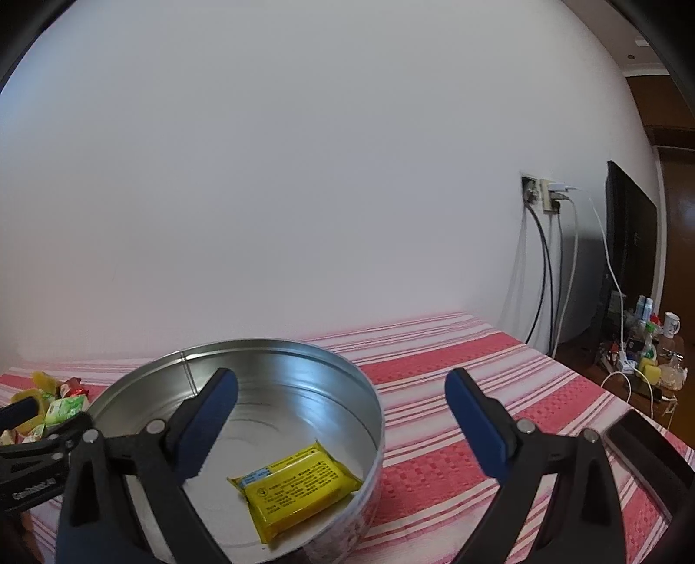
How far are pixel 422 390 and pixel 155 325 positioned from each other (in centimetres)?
43.2

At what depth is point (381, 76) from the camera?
1.140 ft

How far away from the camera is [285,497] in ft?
0.452

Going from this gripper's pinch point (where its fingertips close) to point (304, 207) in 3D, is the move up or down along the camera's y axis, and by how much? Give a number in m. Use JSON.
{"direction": "up", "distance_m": 0.168}

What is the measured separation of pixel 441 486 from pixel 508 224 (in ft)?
1.718

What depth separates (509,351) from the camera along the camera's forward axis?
32.8 cm

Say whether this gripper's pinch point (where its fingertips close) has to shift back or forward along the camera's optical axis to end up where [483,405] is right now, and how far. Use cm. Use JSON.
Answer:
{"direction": "back", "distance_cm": 5.3}

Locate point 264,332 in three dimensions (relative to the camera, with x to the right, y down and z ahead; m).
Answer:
(-0.126, 0.066, 0.433)

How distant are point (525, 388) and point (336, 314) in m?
0.313

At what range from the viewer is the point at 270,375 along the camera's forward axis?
283 millimetres

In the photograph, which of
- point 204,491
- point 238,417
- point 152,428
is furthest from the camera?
point 238,417

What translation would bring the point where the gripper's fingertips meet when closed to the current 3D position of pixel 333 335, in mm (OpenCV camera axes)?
(-12, 33, 318)

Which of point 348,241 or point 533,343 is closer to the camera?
point 348,241

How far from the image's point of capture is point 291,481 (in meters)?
0.152

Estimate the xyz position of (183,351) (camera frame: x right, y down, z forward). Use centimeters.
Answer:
(-18.2, 6.7, 26.8)

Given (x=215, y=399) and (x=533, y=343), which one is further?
(x=533, y=343)

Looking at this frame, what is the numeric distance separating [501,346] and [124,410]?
487mm

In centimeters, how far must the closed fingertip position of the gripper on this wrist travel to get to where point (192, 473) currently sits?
8.6

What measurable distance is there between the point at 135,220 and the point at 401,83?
0.508 meters

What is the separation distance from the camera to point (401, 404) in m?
0.258

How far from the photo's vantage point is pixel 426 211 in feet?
1.426

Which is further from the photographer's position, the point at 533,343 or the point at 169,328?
the point at 533,343

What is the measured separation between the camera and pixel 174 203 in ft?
1.121

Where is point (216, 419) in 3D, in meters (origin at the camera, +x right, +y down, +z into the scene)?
(-0.047, 0.048, 0.086)

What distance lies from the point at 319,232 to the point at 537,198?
0.521 meters

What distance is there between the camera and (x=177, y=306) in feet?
1.272

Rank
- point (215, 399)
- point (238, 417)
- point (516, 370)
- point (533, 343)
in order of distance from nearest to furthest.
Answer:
point (215, 399) → point (238, 417) → point (516, 370) → point (533, 343)
